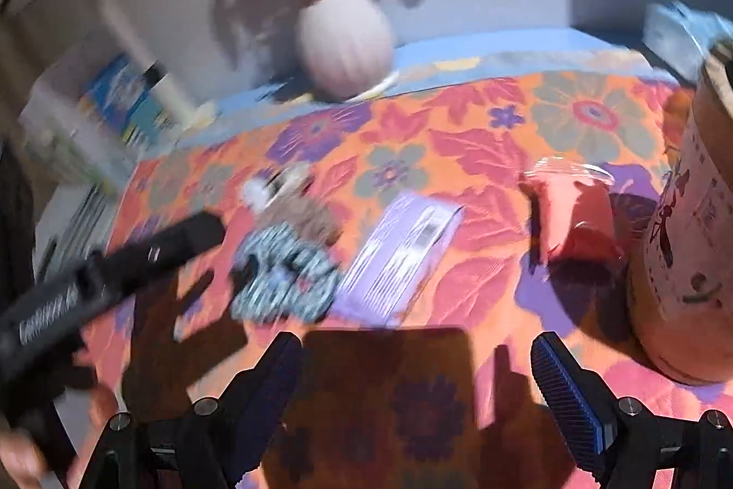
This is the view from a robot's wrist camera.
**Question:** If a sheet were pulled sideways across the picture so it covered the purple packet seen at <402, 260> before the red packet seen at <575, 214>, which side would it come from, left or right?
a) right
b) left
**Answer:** b) left

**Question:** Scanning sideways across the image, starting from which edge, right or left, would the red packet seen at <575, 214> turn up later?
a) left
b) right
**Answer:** a) left

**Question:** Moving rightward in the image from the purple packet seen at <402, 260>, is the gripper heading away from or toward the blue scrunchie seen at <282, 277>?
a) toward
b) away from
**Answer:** b) away from

